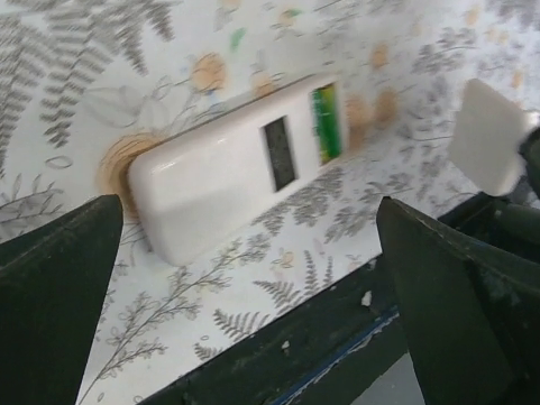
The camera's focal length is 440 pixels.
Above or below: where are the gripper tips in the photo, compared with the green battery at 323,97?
Below

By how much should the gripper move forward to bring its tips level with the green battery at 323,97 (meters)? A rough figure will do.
Approx. 0.10 m

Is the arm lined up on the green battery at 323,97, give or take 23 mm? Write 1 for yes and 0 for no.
0

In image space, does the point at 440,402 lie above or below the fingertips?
Below

